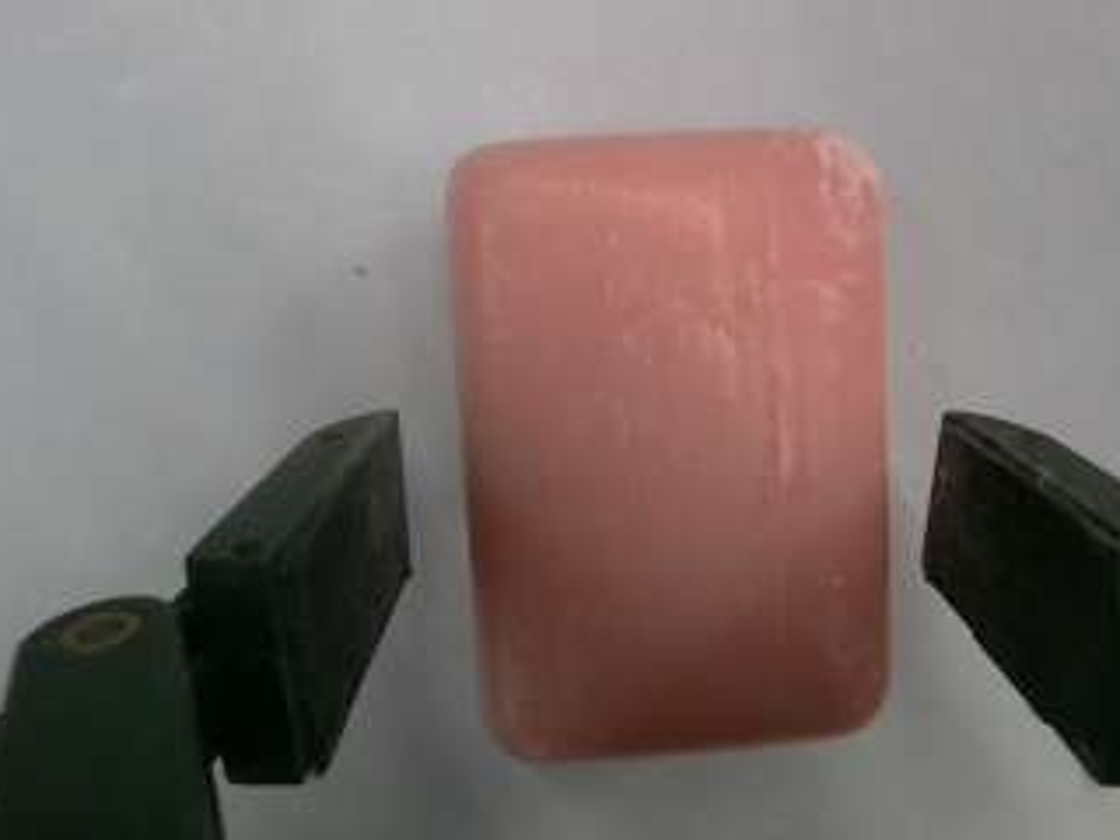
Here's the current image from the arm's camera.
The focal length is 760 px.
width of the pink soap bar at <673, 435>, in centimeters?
Something like 5.0 centimeters.

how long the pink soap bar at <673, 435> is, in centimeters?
I'd say 7.3 centimeters.

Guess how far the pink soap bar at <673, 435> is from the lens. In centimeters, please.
Close to 8.9 centimeters.

